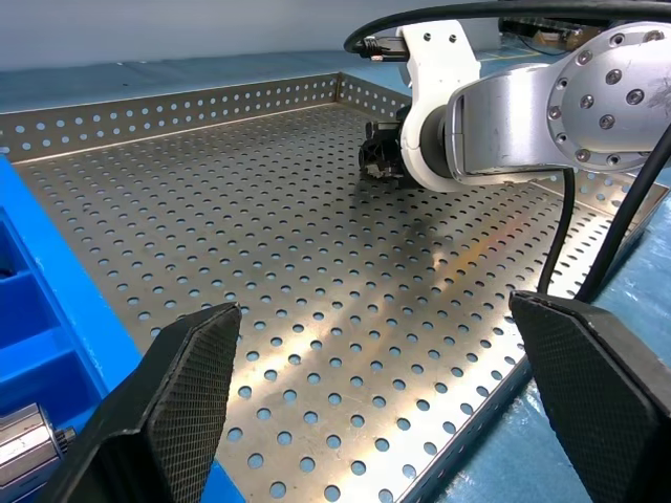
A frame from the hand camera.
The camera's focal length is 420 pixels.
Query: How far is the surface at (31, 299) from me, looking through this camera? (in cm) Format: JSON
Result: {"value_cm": 18.8}
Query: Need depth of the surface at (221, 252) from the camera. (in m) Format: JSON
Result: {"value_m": 0.263}
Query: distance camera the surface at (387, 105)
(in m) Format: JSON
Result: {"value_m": 0.500}
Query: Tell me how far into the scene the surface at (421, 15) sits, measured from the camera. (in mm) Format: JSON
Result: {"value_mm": 204}
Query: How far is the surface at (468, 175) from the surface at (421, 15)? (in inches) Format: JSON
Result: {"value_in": 3.5}
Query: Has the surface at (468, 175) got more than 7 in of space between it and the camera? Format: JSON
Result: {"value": true}
